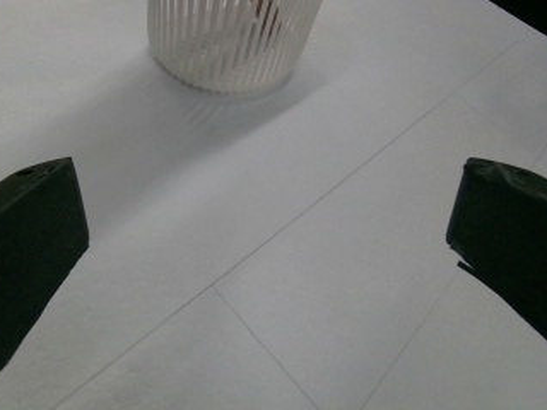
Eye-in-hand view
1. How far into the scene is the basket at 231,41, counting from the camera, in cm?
23.5 cm
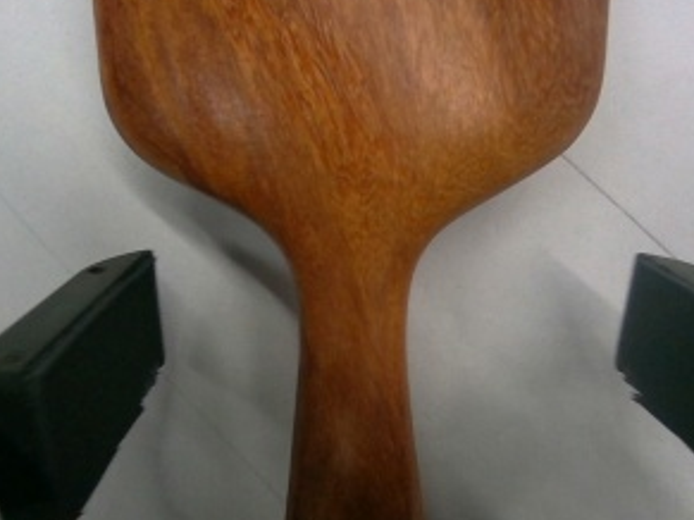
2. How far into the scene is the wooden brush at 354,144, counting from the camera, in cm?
7.6 cm
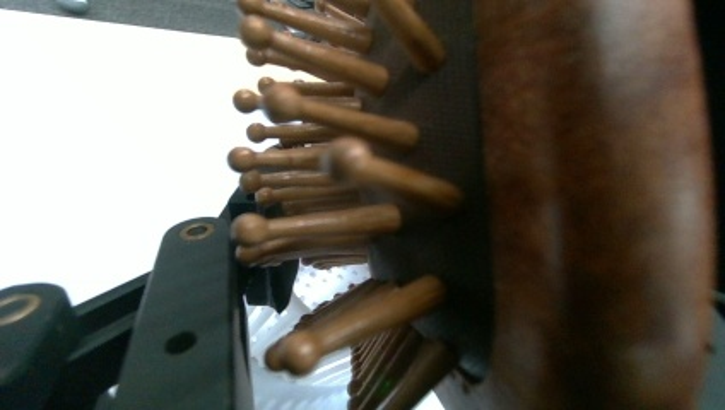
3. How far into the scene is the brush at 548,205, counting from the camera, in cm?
4.5 cm
